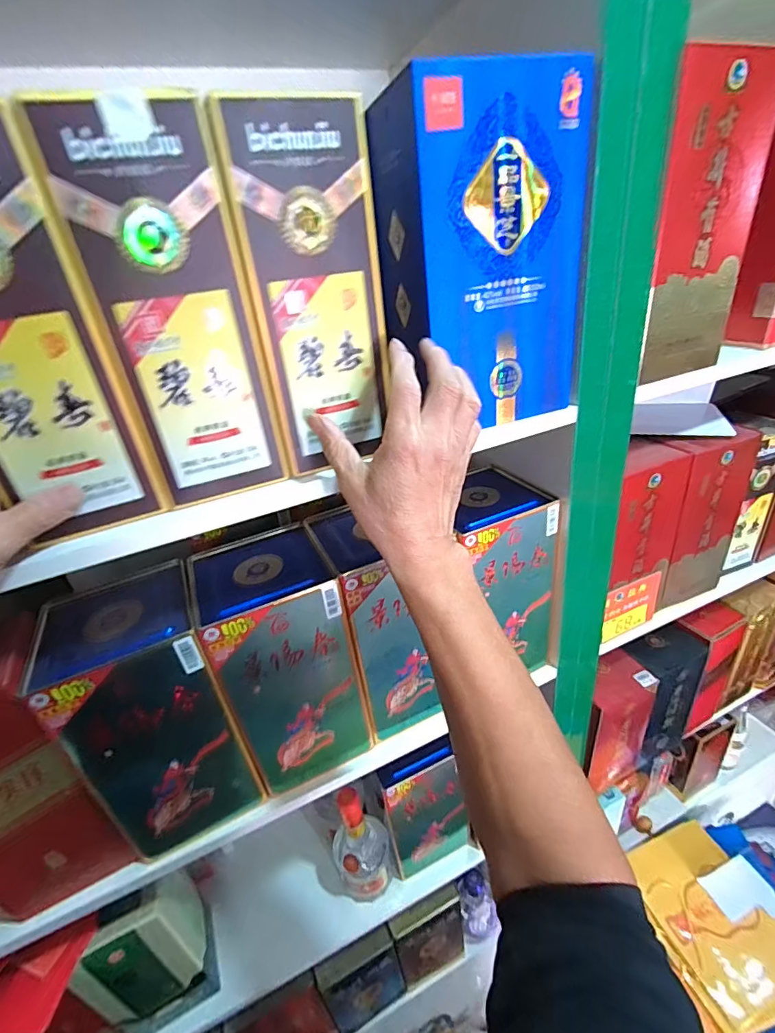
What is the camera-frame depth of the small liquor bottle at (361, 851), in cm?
75.5
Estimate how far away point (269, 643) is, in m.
0.490
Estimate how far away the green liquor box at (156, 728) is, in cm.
51.2
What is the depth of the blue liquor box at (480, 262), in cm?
43.1
